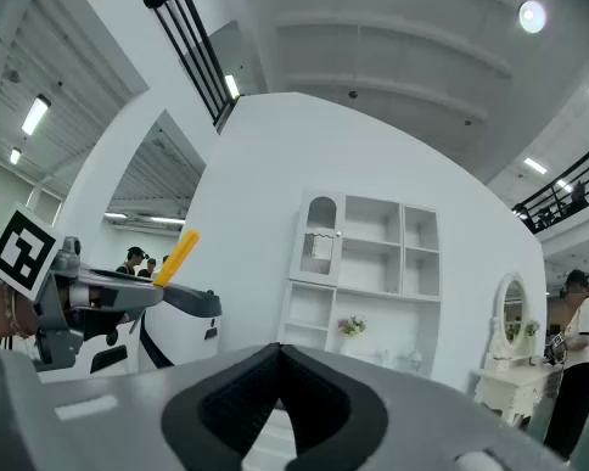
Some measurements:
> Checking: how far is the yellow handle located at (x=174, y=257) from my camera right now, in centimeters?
20.5 cm
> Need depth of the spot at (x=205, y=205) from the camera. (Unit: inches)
65.3 in
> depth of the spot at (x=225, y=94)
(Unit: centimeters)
219.8 cm
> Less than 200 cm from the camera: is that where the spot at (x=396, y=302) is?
yes
